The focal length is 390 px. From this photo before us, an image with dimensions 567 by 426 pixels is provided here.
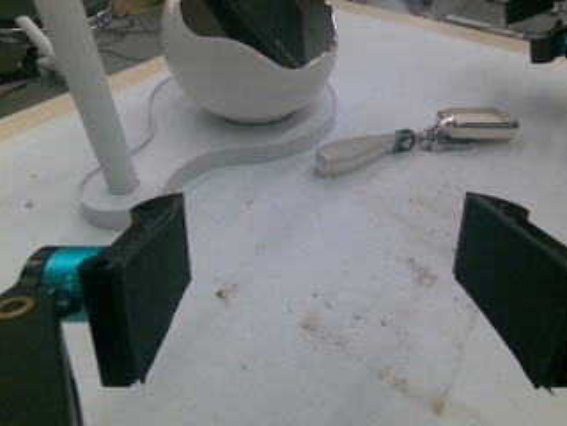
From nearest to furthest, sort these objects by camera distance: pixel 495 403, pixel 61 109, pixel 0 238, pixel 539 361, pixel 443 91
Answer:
pixel 539 361, pixel 495 403, pixel 0 238, pixel 61 109, pixel 443 91

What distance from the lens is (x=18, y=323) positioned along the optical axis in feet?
0.198

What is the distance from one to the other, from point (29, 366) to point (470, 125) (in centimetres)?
33.0

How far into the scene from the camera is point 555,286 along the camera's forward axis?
7.0 cm

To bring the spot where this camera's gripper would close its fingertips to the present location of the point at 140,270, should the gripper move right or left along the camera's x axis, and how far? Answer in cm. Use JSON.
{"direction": "left", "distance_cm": 4.0}

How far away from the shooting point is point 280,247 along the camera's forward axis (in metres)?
0.240

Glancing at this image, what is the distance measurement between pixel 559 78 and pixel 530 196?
9.51 inches

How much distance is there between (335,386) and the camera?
0.179 meters

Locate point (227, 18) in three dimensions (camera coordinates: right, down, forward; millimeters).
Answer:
(-35, -123, 244)

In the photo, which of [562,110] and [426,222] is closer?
[426,222]

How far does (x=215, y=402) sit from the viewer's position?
17.3 centimetres

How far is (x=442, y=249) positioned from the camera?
0.791 feet

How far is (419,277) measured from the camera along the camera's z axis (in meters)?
0.225

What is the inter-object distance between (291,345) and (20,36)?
3.398 ft

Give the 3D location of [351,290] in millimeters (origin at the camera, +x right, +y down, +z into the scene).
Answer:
(39, 44, 217)

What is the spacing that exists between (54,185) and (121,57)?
1.948 m

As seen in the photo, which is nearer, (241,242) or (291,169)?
(241,242)

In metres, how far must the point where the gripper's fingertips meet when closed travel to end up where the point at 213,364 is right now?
0.107

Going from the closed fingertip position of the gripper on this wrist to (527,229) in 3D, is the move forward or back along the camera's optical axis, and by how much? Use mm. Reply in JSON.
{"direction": "back", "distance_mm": 32}

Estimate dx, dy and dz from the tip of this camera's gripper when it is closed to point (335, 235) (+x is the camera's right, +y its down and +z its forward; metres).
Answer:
(0.022, 0.007, 0.134)

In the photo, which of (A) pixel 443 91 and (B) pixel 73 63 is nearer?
(B) pixel 73 63

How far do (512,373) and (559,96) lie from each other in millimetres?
343

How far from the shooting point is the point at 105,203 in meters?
0.248

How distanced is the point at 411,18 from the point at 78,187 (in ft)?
1.769

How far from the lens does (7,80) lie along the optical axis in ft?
5.779

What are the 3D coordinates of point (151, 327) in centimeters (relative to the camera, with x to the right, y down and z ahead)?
(-2.8, 2.4, 8.1)

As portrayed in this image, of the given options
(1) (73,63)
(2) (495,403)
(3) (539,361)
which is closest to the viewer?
(3) (539,361)
